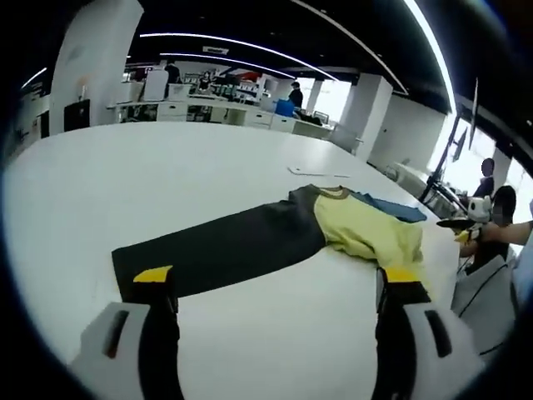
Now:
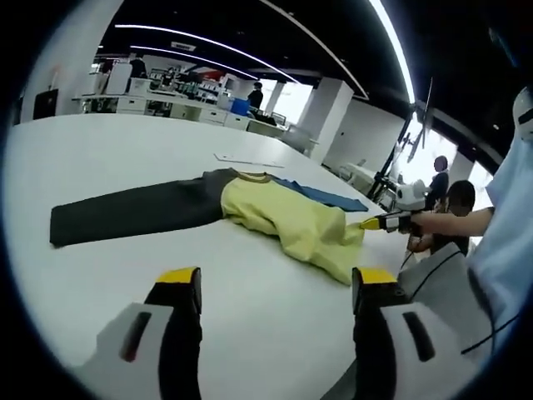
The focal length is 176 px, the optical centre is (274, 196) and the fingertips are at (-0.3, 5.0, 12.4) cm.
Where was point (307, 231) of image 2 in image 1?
[396, 251]
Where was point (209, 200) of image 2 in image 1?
[309, 227]
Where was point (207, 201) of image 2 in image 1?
[307, 228]
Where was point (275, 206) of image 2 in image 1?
[362, 226]
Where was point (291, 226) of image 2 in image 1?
[383, 247]
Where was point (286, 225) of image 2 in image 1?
[380, 247]
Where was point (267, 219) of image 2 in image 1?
[365, 243]
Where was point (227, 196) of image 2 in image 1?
[324, 221]
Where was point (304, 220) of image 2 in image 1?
[389, 239]
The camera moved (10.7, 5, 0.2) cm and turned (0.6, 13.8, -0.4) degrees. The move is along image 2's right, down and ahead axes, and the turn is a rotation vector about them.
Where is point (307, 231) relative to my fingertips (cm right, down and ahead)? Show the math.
Same point in image 1: (396, 251)
Lens distortion: too large to triangulate
Depth by eye ≈ 32.5 cm
Right of the camera ≈ 6.3 cm
Down from the camera ≈ 6.7 cm
From the fingertips = (right, down, depth) - fingertips = (6.3, 6.7, 32.5) - (-0.3, 5.0, 12.4) = (6.6, 1.7, 20.1) cm
Is that point where the fingertips would close? no
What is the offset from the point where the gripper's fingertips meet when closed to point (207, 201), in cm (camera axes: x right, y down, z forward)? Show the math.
Same point in image 1: (307, 228)
Lens distortion: too large to triangulate
Depth by eye ≈ 31.1 cm
Right of the camera ≈ -12.4 cm
Down from the camera ≈ 1.0 cm
From the fingertips = (right, down, depth) - fingertips = (-12.4, 1.0, 31.1) - (-0.3, 5.0, 12.4) = (-12.1, -4.0, 18.7) cm
Is that point where the fingertips would close? no
